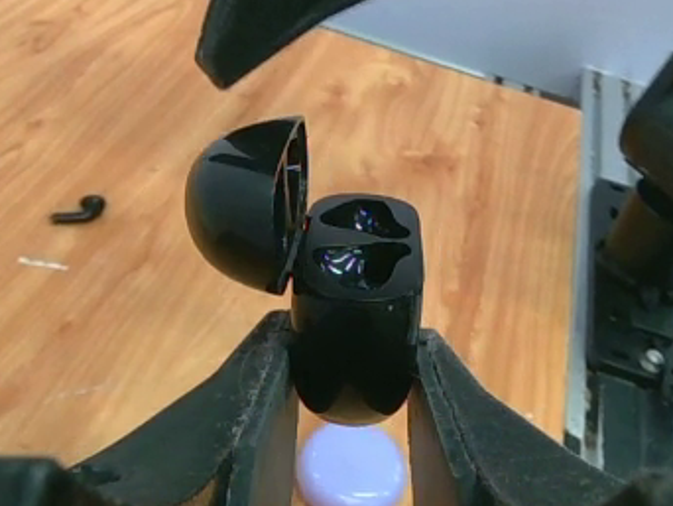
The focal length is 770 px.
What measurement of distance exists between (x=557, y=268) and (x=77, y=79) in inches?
14.40

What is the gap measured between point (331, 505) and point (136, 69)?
1.267 ft

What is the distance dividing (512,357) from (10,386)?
264 mm

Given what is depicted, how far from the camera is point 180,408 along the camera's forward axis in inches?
3.85

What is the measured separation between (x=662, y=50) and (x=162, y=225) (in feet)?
1.728

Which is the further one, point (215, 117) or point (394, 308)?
point (215, 117)

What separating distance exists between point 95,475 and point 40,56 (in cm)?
56.6

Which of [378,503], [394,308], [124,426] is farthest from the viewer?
[124,426]

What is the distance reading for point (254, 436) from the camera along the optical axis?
0.090m

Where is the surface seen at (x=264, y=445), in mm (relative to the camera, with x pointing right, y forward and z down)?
(-9, 94, 23)

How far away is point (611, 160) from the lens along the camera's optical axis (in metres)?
0.628

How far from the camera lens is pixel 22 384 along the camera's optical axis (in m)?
0.362

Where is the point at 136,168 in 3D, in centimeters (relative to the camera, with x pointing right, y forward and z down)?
(-12.9, 49.9, -5.5)

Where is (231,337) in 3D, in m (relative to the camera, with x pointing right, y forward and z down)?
(-0.055, 0.409, 0.045)

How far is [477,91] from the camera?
0.672 meters

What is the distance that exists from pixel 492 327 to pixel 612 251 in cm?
10.8

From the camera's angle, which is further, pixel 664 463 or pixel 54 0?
pixel 54 0

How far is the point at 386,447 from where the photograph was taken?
0.352 m

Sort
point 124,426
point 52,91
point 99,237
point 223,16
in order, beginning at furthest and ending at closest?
point 52,91 → point 99,237 → point 124,426 → point 223,16

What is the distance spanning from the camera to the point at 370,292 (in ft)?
0.371

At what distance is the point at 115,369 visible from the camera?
379 mm

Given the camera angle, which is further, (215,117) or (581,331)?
(215,117)

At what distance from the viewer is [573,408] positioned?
419 millimetres
